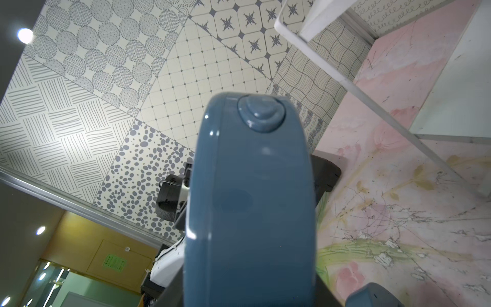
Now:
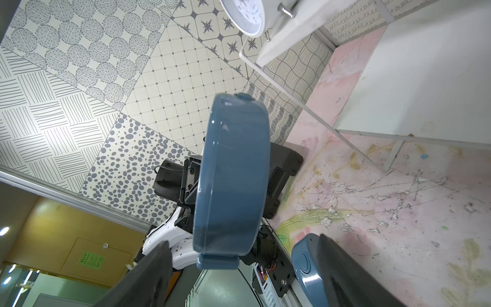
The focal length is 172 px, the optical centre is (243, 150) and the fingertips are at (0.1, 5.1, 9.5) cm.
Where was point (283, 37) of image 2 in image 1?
out of view
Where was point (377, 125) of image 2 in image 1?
out of view
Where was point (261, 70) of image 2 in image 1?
[307, 46]
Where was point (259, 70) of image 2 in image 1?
[304, 46]
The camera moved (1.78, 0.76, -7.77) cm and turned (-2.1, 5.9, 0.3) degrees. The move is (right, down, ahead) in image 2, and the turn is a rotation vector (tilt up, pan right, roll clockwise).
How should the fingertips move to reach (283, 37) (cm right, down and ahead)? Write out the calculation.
Match in image 1: out of view, so can't triangulate
Estimated depth ~ 16.5 cm
Right of the camera ~ 3.9 cm
Down from the camera ~ -10.0 cm
From the fingertips = (right, down, depth) - fingertips = (3.9, -10.0, 16.5) - (0.1, 5.1, 9.5) = (3.8, -15.1, 7.0) cm
Would the fingertips close on that exact spot? no
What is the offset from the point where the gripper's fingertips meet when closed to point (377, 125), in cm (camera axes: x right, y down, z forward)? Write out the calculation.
Match in image 1: out of view, so can't triangulate
Estimated depth ~ 23.1 cm
Right of the camera ~ 18.0 cm
Down from the camera ~ -3.1 cm
From the fingertips = (right, down, depth) - fingertips = (18.0, -3.1, 23.1) - (0.1, 5.1, 9.5) = (17.9, -8.2, 13.6) cm
Would the fingertips close on that exact spot? no
